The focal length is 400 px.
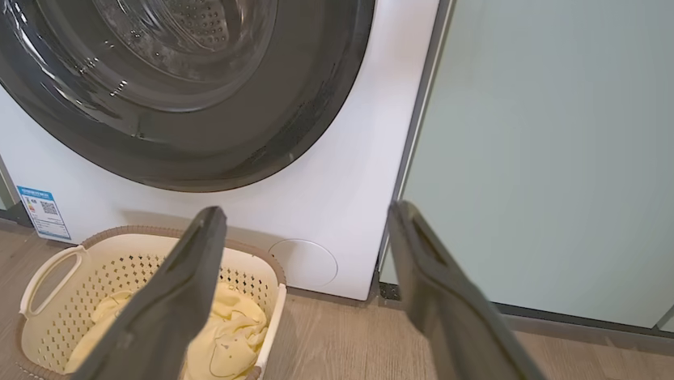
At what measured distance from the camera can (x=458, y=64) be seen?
0.406 meters

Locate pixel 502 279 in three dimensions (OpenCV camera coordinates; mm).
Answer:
(235, 127, 591)

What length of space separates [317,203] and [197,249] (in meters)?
0.455

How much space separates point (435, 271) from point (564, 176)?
18.14 inches

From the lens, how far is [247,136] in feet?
1.469

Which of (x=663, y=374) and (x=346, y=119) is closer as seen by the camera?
(x=346, y=119)

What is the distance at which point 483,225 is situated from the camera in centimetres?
53.2

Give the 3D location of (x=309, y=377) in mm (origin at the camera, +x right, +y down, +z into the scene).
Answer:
(-40, 264, 577)

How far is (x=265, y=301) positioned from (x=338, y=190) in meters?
0.198

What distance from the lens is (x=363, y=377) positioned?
0.589 metres

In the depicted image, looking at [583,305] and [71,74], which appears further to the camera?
[583,305]

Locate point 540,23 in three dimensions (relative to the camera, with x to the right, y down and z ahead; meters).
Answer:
(0.191, -0.156, 0.373)

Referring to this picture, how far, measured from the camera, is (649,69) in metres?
0.390

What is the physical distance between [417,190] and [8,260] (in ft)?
2.369

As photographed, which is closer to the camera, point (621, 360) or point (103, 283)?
point (103, 283)

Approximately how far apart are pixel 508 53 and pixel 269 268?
38.6 centimetres

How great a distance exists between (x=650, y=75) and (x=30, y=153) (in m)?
0.783

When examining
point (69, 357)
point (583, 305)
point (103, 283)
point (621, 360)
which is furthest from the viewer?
point (621, 360)

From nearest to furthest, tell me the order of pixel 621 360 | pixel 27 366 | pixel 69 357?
pixel 27 366
pixel 69 357
pixel 621 360

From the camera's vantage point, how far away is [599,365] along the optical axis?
26.01 inches

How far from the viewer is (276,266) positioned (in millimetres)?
533

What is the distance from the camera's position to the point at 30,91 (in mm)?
452

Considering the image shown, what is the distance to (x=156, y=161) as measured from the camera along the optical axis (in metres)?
0.483
